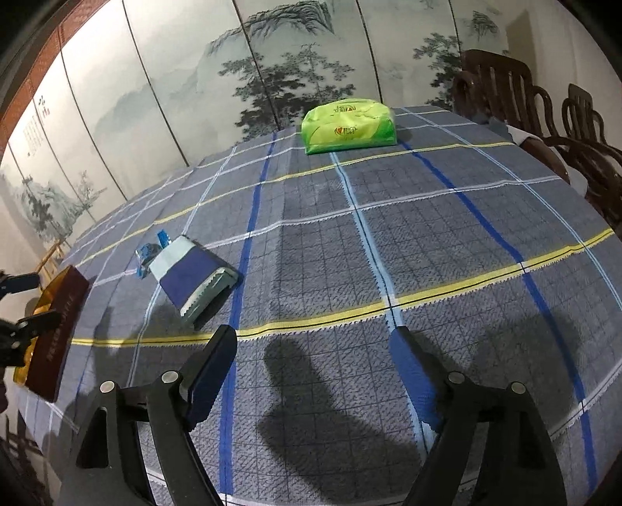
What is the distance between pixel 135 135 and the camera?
0.83 meters

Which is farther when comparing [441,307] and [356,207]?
[356,207]

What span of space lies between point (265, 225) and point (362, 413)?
186 mm

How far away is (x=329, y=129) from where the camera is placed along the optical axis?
0.30 m

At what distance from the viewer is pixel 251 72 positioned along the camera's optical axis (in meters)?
0.73

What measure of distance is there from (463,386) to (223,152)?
619 millimetres

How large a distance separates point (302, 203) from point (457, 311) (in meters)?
0.18

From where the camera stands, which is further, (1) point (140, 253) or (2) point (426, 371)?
(1) point (140, 253)

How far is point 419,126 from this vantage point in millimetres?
344

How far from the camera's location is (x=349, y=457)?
0.09 meters

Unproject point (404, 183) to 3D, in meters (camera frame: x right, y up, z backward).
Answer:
(0.095, 0.083, -0.224)

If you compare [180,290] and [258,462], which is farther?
[180,290]

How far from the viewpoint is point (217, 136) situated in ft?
3.03

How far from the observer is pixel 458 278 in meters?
0.14

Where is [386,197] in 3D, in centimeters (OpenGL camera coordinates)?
(7.0, 6.2, -21.4)

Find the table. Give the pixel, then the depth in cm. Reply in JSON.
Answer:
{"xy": [447, 233], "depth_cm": 16.4}

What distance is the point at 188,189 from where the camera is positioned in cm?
39.7

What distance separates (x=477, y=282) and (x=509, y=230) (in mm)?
71
